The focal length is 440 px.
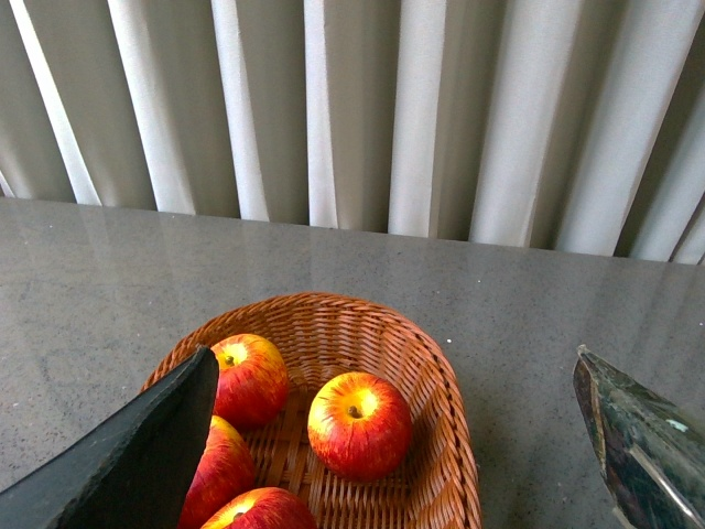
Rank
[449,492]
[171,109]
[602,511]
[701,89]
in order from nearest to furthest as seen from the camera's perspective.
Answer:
[449,492]
[602,511]
[701,89]
[171,109]

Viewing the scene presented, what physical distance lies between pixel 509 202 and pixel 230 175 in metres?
0.449

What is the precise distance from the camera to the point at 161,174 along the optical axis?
0.722m

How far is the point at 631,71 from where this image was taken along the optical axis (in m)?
0.519

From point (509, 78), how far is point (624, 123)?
0.155 metres

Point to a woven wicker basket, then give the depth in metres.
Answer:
(447, 386), 0.323 metres

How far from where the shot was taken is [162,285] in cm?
57.2

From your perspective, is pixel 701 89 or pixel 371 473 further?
pixel 701 89

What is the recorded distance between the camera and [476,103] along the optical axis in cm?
59.6

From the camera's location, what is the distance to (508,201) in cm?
62.7

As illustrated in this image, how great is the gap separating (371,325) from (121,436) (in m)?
0.339

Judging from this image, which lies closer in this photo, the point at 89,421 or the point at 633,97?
the point at 89,421

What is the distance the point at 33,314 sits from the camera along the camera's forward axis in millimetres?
519

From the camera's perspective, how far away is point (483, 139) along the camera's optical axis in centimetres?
62.2

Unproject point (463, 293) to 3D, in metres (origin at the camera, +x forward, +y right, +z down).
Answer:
(0.560, 0.142, 0.030)

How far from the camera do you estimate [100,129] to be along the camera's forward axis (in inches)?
27.60

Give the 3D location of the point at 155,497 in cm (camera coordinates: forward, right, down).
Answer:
(7.5, -3.4, 3.9)

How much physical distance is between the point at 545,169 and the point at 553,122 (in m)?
0.064
